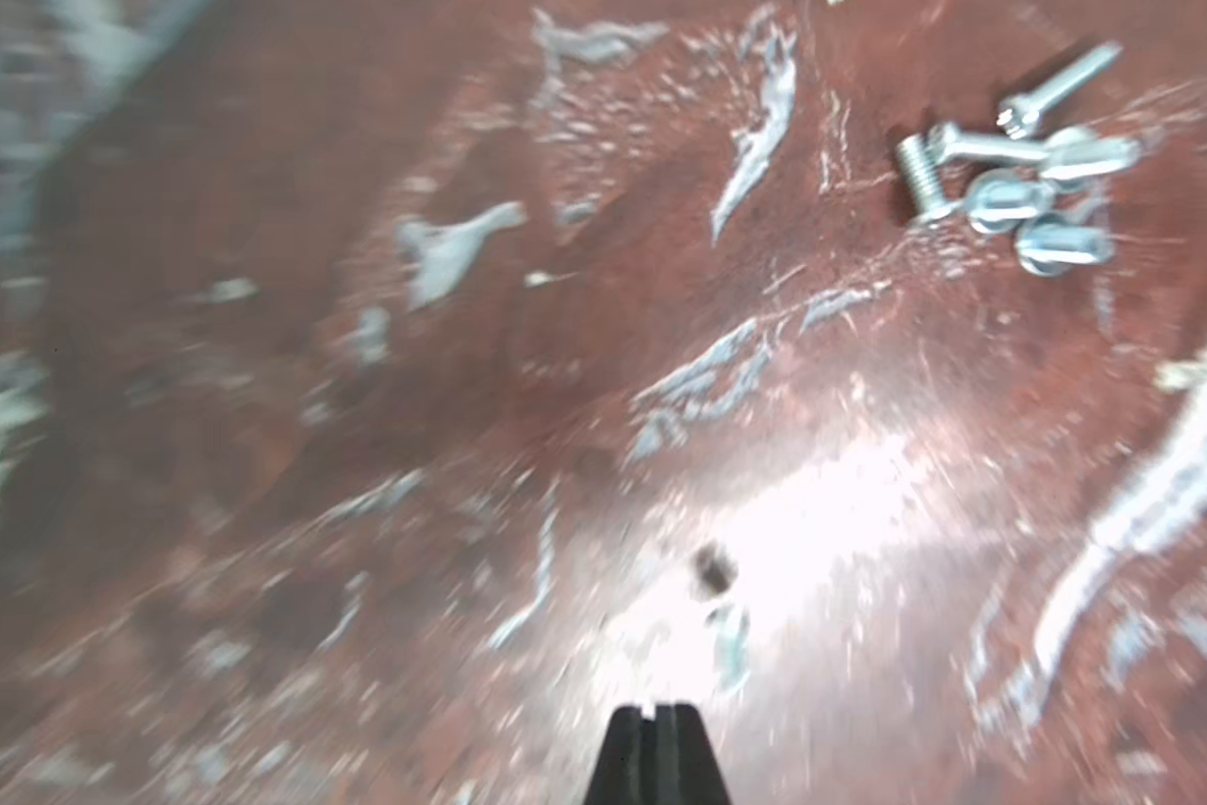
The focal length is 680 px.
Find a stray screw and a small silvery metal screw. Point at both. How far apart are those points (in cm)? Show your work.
Stray screw: pixel (1056, 247), depth ≈ 13.5 cm
Small silvery metal screw: pixel (1023, 110), depth ≈ 12.6 cm
Offset in the image plane ≈ 2.5 cm
Depth offset = 13.5 - 12.6 = 0.9 cm
Straight-line distance = sqrt(offset in the image plane^2 + depth offset^2) = sqrt(2.5^2 + 0.9^2) = 2.7 cm
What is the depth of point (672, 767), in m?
0.079
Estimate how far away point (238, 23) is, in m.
0.122
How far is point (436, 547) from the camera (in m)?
0.138
